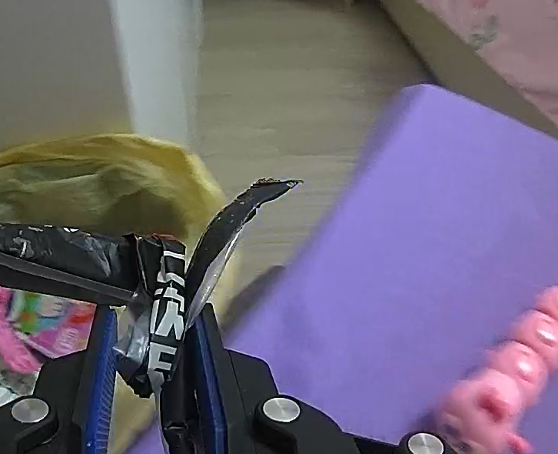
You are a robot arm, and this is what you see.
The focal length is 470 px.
Tell me the distance from the viewpoint to the crumpled black wrapper at <151, 285>. Roughly is fine. 4 in.
Tell me the distance from the viewpoint to the purple table at <496, 223>. Roughly is fine. 11 in.
Tell me the distance from the viewpoint to the spot at <147, 283>. Roughly is fine. 4 in.
Tell me the distance from the viewpoint to the spot at <35, 328>. Roughly is fine. 11 in.
Tell me the distance from the viewpoint to the spot at <251, 425>. Roughly is fine. 3 in.
